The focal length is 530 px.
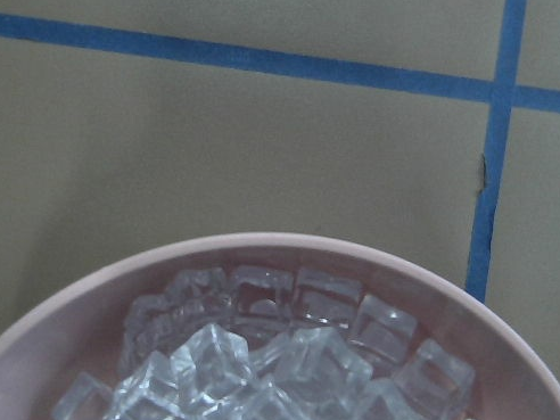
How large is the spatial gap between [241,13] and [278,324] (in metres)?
0.137

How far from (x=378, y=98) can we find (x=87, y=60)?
12.9cm

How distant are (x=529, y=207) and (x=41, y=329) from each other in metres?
0.212

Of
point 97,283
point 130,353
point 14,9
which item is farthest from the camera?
point 14,9

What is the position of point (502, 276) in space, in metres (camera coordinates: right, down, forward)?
(0.101, 0.030, 0.246)

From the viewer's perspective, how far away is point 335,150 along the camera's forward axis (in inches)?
9.37

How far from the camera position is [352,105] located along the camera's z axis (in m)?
0.239

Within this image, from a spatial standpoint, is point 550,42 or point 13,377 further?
point 550,42

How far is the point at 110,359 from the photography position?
0.648ft

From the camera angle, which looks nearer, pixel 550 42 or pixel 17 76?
pixel 17 76

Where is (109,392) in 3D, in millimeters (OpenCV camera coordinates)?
(-64, 68, 193)

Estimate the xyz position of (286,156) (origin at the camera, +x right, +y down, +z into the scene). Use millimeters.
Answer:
(3, -24, 236)

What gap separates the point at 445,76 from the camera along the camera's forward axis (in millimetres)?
243

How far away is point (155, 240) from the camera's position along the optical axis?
9.07 inches

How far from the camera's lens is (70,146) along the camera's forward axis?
8.90 inches

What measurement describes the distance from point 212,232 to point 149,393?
0.080m

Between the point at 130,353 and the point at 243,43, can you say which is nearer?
the point at 130,353

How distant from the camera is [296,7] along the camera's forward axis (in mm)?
236

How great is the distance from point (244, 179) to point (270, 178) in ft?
0.038

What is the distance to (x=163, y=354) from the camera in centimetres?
18.4

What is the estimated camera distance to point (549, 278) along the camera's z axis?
0.816 feet

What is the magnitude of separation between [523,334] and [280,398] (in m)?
0.132

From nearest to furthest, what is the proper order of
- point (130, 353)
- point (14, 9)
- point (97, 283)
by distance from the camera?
point (97, 283) < point (130, 353) < point (14, 9)
